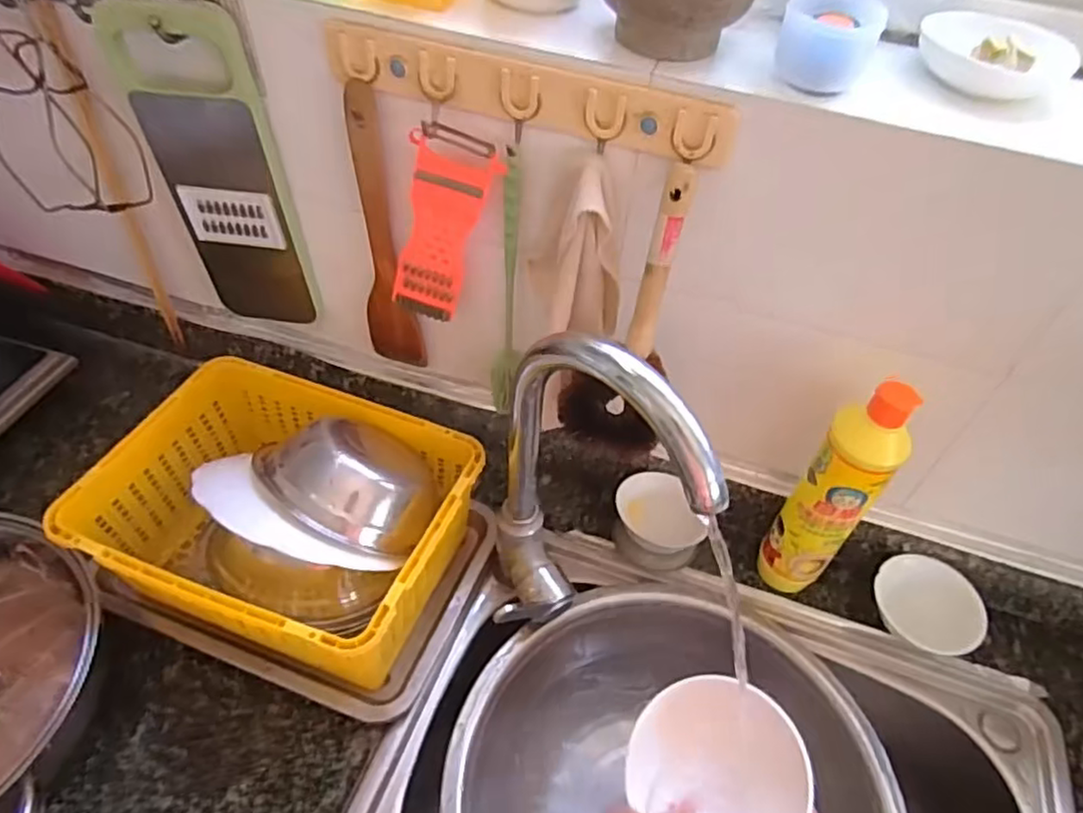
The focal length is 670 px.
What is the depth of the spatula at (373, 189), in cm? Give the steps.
Opposite edges: (346, 82), (402, 363)
Actual size ≈ 25.2 cm
Size in the image = sqrt((402 - 346)^2 + (363 - 82)^2) = 287 px
Depth = focal length * actual size / size in the image = 670 * 25.2 / 287 = 58.8 cm
